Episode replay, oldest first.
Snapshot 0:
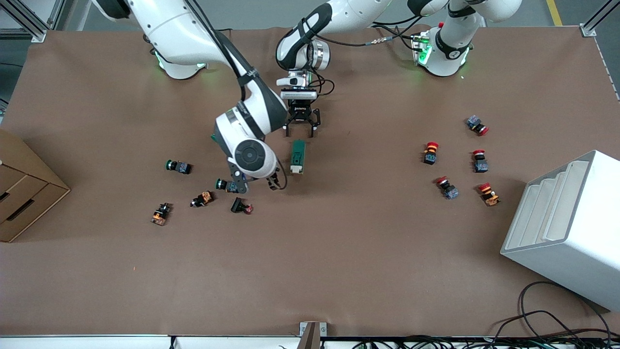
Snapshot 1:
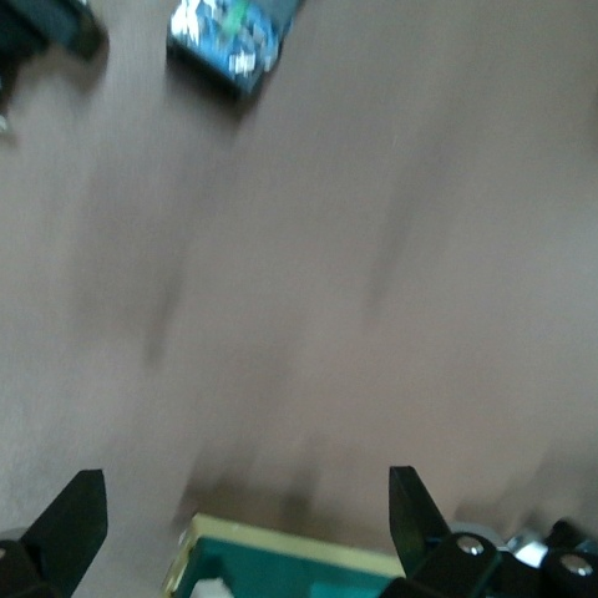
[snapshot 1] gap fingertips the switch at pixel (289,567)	8.3 cm
